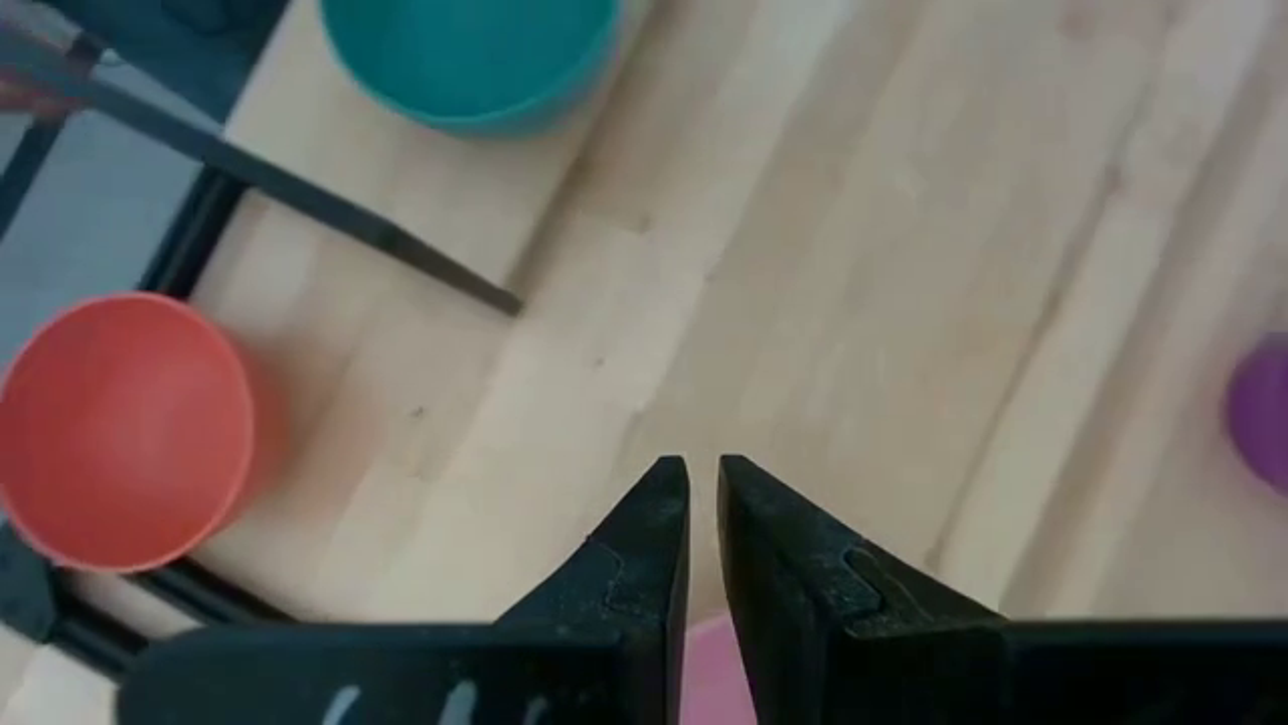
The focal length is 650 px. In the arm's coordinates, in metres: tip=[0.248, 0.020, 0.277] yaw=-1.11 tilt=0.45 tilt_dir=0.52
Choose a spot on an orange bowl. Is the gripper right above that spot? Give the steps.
Orange bowl: pixel (141, 423)
Where the gripper would land: (682, 448)
Error right in the image ≈ -0.340 m
Error up in the image ≈ 0.015 m
Image right, in the arm's axes = (cos(yaw), sin(yaw)) = (cos(-1.11), sin(-1.11)) = (0.445, -0.896)
Image up, in the arm's axes = (-sin(yaw), cos(yaw)) = (0.896, 0.445)
Move = error right * image right + error up * image up = -0.340 * (0.445, -0.896) + 0.015 * (0.896, 0.445) = (-0.138, 0.311) m
New position = tip + move = (0.248, 0.020) + (-0.138, 0.311) = (0.110, 0.331) m
Length of the move = sqrt((-0.138)^2 + 0.311^2) = 0.340 m
Lined up (within 0.02 m)? 0.340 >= 0.02, so no
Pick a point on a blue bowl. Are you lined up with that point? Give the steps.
Blue bowl: pixel (479, 67)
Where the gripper would land: (682, 448)
Error right in the image ≈ -0.107 m
Error up in the image ≈ 0.202 m
Image right, in the arm's axes = (cos(yaw), sin(yaw)) = (cos(-1.11), sin(-1.11)) = (0.445, -0.896)
Image up, in the arm's axes = (-sin(yaw), cos(yaw)) = (0.896, 0.445)
Move = error right * image right + error up * image up = -0.107 * (0.445, -0.896) + 0.202 * (0.896, 0.445) = (0.133, 0.186) m
New position = tip + move = (0.248, 0.020) + (0.133, 0.186) = (0.381, 0.206) m
Length of the move = sqrt(0.133^2 + 0.186^2) = 0.229 m
Lined up (within 0.02 m)? 0.229 >= 0.02, so no
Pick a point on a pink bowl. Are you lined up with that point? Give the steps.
Pink bowl: pixel (713, 695)
Where the gripper would land: (682, 448)
Error right in the image ≈ 0.017 m
Error up in the image ≈ -0.144 m
Image right, in the arm's axes = (cos(yaw), sin(yaw)) = (cos(-1.11), sin(-1.11)) = (0.445, -0.896)
Image up, in the arm's axes = (-sin(yaw), cos(yaw)) = (0.896, 0.445)
Move = error right * image right + error up * image up = 0.017 * (0.445, -0.896) + (-0.144) * (0.896, 0.445) = (-0.121, -0.079) m
New position = tip + move = (0.248, 0.020) + (-0.121, -0.079) = (0.127, -0.059) m
Length of the move = sqrt((-0.121)^2 + (-0.079)^2) = 0.145 m
Lined up (within 0.02 m)? 0.145 >= 0.02, so no
